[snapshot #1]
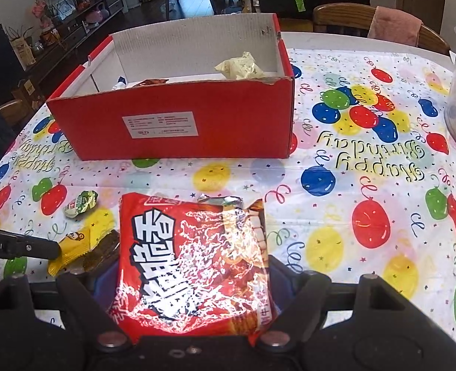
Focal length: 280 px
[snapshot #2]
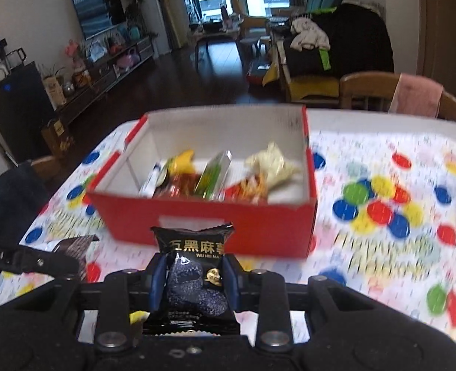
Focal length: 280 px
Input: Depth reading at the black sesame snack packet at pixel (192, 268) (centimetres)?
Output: Maybe 13.7 centimeters.
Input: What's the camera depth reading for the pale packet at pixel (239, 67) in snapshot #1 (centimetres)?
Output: 38.1 centimeters.
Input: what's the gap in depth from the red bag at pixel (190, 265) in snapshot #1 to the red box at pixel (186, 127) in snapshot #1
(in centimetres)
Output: Around 16.6 centimeters deeper.
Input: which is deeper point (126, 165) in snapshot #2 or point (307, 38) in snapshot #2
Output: The farther one is point (307, 38) in snapshot #2.
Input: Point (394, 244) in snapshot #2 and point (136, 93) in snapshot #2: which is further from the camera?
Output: Point (136, 93) in snapshot #2.
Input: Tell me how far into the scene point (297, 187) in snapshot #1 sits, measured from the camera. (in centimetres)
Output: About 28.9 centimeters.
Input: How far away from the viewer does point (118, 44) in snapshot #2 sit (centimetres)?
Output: Maybe 344.0 centimeters.
